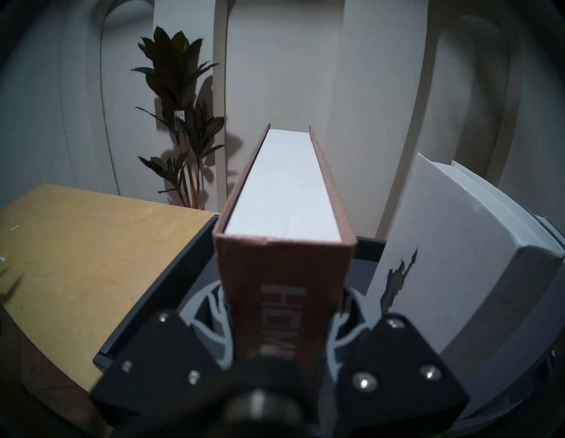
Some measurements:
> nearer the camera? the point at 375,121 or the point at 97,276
The point at 97,276
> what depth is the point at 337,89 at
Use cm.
Approx. 122 cm
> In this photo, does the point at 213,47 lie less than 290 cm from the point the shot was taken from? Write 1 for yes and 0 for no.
1
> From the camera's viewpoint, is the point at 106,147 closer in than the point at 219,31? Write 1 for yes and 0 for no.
0
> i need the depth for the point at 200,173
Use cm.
Approx. 167 cm
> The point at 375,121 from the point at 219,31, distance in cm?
Approx. 118 cm
